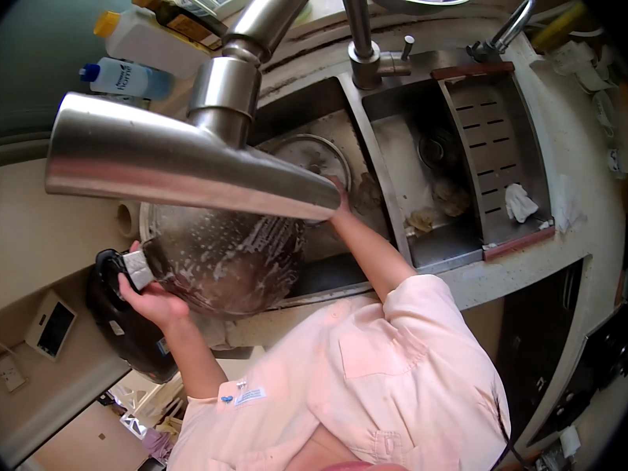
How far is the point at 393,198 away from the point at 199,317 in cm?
51.2

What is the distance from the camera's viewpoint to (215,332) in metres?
0.544

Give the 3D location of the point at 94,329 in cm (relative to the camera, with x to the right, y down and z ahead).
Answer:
(-58.3, 25.2, 40.1)

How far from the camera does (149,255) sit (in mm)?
299

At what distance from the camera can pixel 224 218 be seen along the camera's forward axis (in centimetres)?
31.5

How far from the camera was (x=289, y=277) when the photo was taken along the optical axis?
0.420 meters

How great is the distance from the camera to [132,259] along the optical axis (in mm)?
252

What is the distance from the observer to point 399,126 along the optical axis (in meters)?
0.579

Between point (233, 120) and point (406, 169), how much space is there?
610 millimetres

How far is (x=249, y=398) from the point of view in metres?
0.226

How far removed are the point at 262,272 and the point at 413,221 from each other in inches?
16.54

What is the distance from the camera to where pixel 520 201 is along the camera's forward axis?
0.373m

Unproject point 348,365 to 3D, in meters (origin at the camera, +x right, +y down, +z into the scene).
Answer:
(0.038, 0.134, 0.223)

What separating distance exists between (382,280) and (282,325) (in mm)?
276

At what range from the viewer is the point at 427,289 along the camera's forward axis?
28.2 centimetres

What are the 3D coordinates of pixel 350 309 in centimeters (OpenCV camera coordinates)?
(6.2, 12.3, 38.5)
